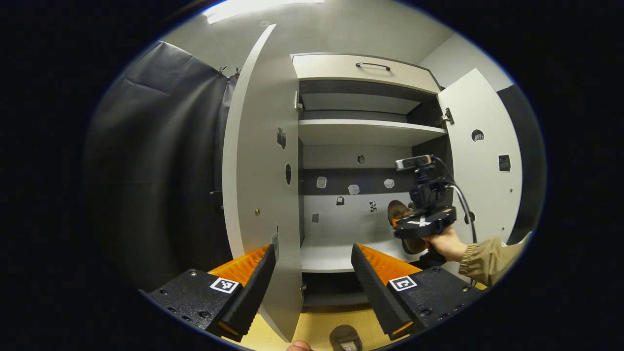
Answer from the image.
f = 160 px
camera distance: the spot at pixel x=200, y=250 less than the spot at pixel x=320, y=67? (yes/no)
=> No.
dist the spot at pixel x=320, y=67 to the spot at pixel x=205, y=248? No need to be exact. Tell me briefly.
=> I get 38 inches.
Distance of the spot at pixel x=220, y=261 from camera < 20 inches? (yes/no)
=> No.
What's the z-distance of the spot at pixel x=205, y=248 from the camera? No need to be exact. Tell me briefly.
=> I'd estimate 22 inches.
